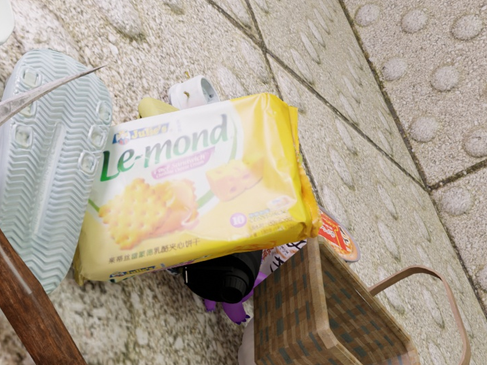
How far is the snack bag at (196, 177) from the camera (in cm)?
60.8
